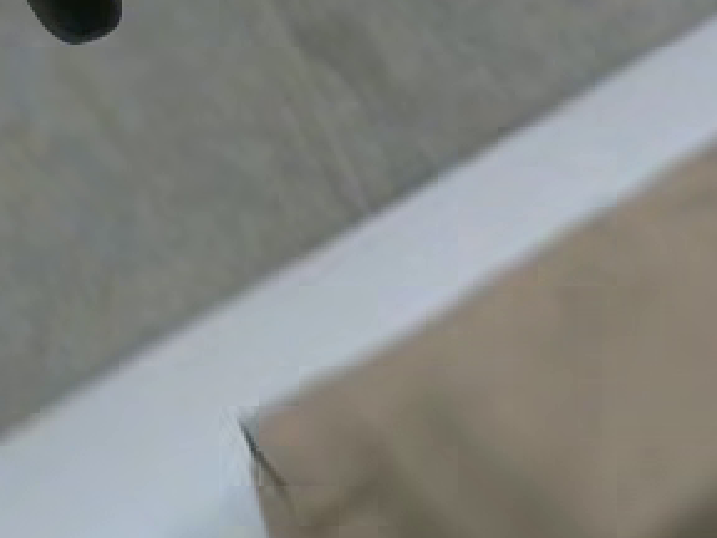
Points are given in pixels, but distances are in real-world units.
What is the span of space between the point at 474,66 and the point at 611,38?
0.107m

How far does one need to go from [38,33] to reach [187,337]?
7.15 inches

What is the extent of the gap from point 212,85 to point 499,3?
0.634ft

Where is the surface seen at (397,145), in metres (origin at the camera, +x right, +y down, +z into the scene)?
(0.025, -0.078, 0.616)

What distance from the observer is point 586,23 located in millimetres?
648

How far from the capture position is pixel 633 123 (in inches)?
21.05

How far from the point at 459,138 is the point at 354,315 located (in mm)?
202

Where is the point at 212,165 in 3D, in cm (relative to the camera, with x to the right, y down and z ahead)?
(-8.3, -6.0, 57.8)

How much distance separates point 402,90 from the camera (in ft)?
2.003

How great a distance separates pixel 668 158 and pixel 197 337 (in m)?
0.272

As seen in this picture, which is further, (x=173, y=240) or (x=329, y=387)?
(x=173, y=240)

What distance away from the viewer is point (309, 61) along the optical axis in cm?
58.8

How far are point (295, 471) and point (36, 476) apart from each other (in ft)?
0.595

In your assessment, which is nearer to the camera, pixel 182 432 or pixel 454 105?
pixel 182 432

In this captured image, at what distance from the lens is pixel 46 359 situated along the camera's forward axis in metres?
0.563

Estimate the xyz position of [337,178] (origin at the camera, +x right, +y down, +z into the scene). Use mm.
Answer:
(-12, -56, 605)

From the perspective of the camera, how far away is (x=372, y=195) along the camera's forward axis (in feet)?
2.018

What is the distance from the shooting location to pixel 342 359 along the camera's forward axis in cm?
42.4

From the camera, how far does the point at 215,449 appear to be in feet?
1.338

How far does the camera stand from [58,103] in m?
0.544

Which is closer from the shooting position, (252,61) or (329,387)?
(329,387)
